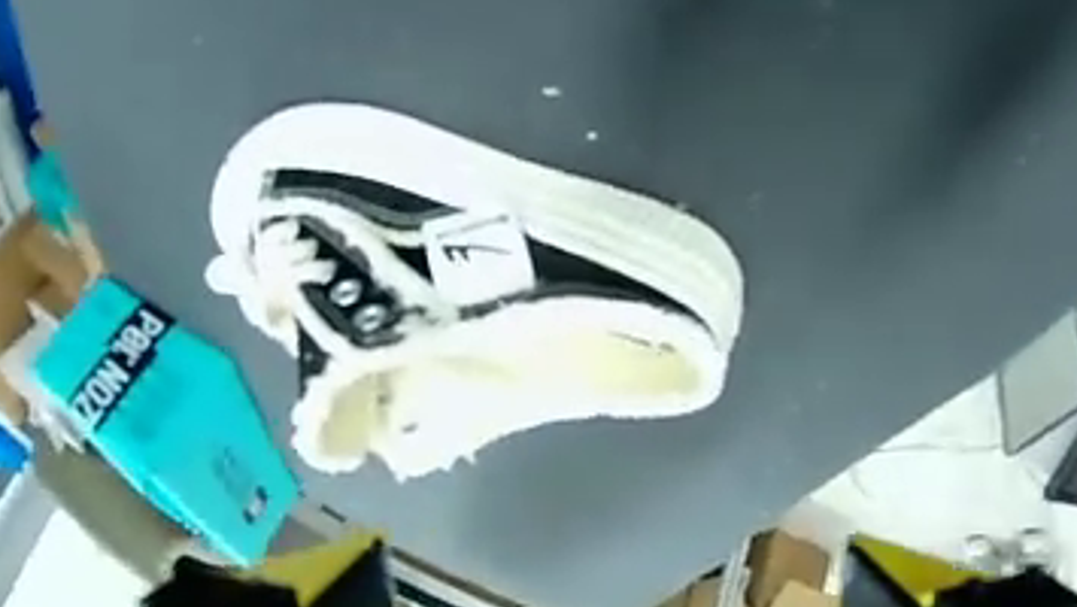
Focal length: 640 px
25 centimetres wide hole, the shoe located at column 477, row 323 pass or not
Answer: yes
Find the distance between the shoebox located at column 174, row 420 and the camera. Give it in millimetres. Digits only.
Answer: 489
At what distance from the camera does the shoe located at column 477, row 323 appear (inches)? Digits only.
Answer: 8.1
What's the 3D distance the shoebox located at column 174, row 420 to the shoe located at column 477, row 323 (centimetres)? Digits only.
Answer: 47.0
